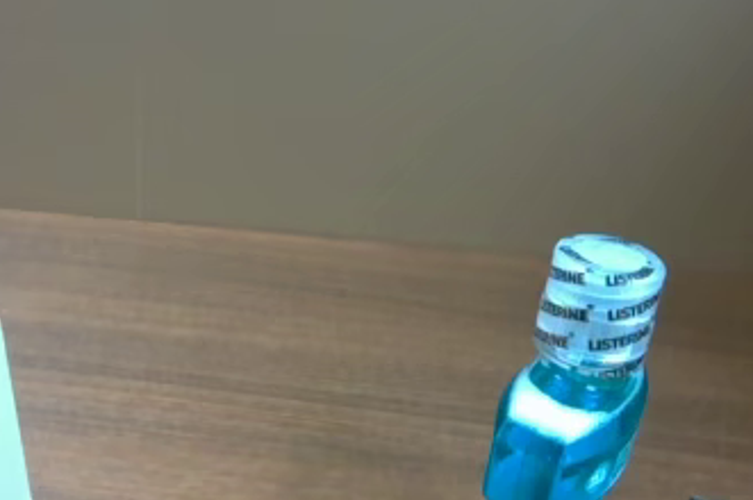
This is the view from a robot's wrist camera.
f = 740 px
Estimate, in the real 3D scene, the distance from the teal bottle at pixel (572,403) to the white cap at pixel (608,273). About 3.9 centimeters.
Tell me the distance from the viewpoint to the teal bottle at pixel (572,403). Roughly 21.0 centimeters from the viewpoint.
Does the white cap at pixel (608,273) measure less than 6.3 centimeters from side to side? yes
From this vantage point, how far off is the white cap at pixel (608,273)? It's roughly 20.0 centimeters from the lens.
